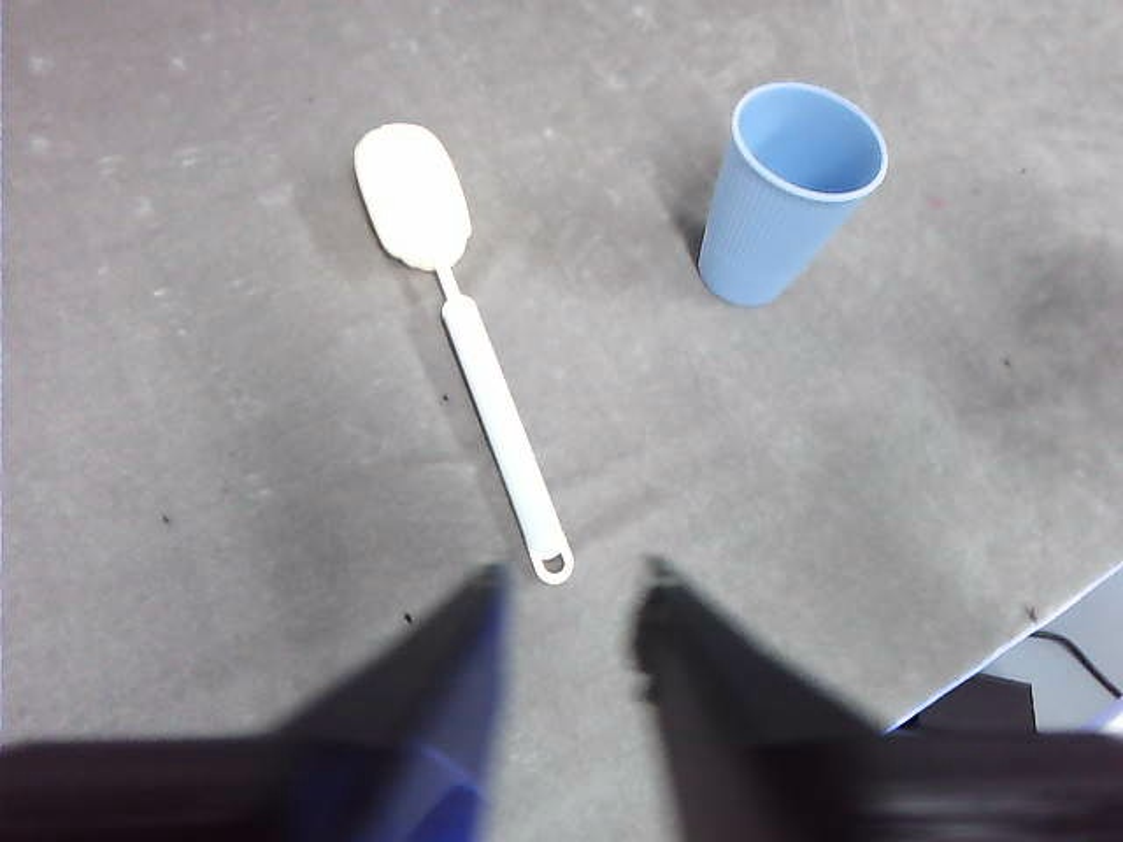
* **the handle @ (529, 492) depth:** 39.5 cm
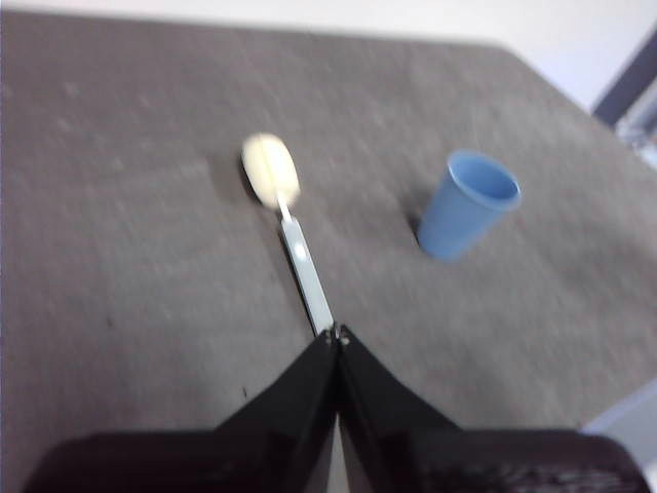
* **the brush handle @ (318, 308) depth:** 42.6 cm
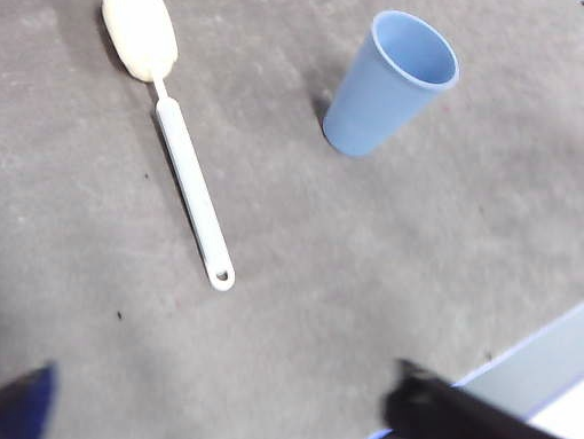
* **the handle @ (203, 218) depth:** 39.0 cm
